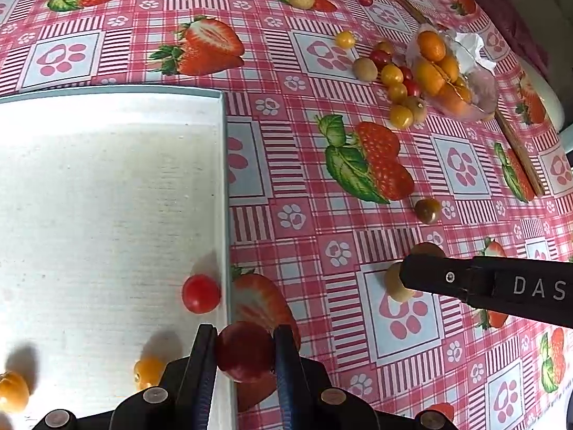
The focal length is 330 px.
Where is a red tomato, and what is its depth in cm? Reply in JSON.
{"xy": [200, 291], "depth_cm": 17.1}
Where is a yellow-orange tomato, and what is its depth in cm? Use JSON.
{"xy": [10, 391], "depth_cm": 13.0}
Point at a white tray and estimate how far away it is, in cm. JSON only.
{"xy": [71, 211], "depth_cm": 18.3}
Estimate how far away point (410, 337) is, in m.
0.21
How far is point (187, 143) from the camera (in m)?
0.21
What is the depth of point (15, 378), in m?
0.14
